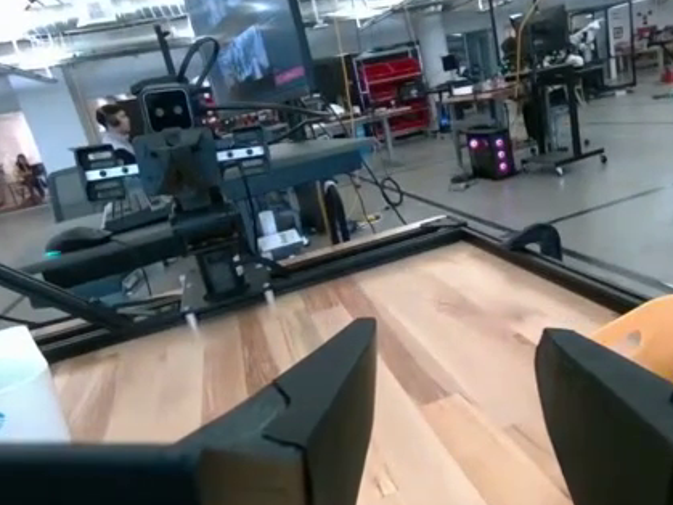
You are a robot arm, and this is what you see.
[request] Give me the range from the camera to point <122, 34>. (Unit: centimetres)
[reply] That's 497.6 cm.
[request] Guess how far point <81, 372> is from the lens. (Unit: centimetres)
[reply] I'd say 67.3 cm.
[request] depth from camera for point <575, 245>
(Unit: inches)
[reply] That's 115.9 in.
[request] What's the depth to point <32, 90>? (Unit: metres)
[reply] The camera is 4.983 m from point <32, 90>.
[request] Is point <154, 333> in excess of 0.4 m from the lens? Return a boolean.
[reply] true
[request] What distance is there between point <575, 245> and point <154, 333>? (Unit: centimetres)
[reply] About 276.8 cm.
